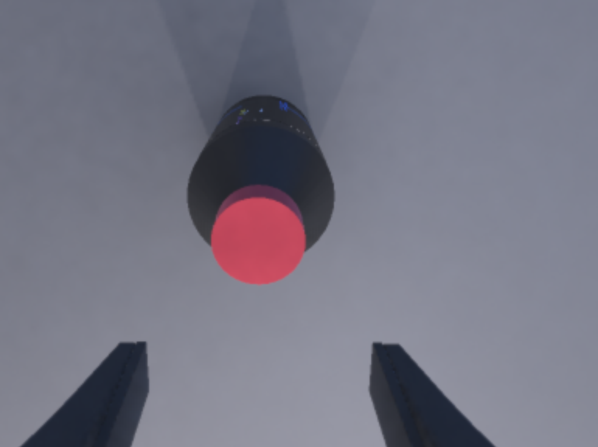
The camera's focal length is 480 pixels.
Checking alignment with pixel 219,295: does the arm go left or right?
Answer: Left
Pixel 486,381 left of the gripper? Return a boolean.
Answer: False
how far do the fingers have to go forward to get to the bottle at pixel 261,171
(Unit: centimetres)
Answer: 7.3 cm
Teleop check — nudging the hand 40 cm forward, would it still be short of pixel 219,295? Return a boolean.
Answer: False
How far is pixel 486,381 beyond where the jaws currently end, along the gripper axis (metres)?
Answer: 0.190 m
